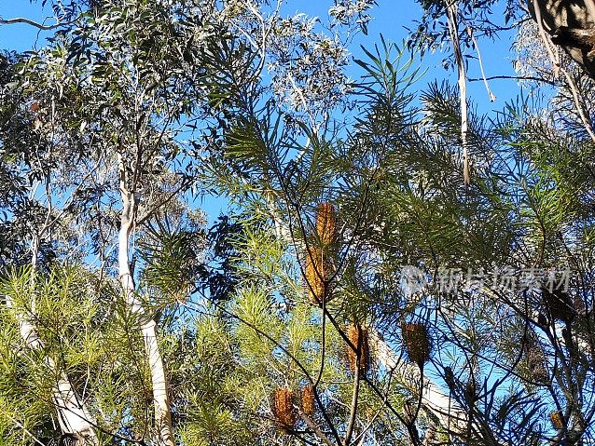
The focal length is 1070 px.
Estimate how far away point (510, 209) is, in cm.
216.2
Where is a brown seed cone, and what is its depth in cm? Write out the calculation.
Position in the image: (318, 275)
Opposite edges: (315, 247), (320, 305)
Apparent size = sqrt((320 - 315)**2 + (305 - 247)**2) = 58 px
Actual size ~ 12.0 cm
Depth = focal length * actual size / apparent size = 1070 * 12.0 / 58 = 221.4 cm
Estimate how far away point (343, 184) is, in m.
2.203
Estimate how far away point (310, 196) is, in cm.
213.9
